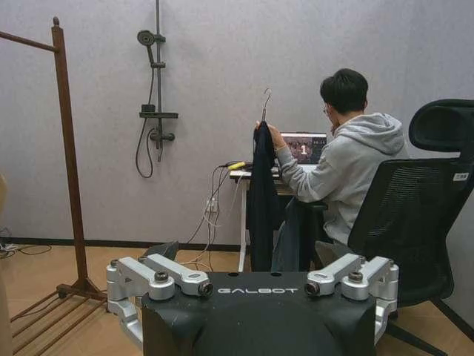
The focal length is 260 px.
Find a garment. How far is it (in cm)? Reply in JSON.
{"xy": [369, 140], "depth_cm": 101.4}
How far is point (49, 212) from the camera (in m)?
2.220
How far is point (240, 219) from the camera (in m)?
2.155
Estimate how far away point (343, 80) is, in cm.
109.0
